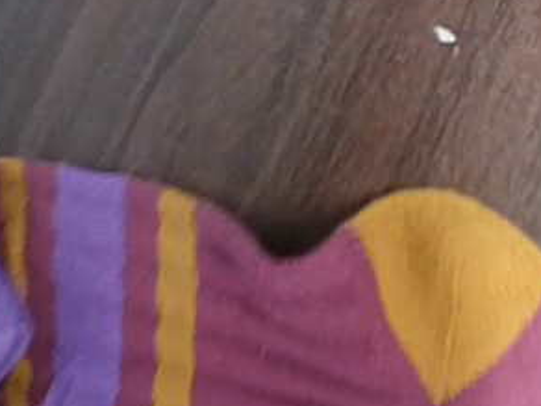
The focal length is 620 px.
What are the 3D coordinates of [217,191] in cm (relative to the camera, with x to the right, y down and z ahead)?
(-1.3, -0.3, 15.2)

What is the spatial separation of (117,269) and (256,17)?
0.071 m

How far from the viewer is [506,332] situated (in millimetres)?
127

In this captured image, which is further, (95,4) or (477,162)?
(95,4)

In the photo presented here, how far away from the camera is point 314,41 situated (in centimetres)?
14.5

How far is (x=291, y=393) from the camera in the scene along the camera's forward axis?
0.468 ft

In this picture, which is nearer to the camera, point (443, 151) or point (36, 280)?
point (443, 151)

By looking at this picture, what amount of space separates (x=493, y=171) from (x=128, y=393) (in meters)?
0.105

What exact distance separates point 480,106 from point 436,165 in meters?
0.017

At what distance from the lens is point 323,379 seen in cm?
14.1

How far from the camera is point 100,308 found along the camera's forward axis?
155 millimetres

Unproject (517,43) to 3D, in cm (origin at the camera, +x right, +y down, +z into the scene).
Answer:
(5.6, -3.7, 13.2)

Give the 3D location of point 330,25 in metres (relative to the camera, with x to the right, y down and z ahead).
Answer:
(0.014, -0.042, 0.144)

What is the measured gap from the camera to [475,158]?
5.32 inches

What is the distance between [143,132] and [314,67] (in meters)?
0.046

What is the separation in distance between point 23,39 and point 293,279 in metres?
0.103

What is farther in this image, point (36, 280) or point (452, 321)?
point (36, 280)

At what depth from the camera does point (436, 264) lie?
13.4 cm

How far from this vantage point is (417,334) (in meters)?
0.135

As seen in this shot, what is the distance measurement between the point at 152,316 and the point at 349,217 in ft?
0.177

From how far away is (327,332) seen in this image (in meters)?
0.141
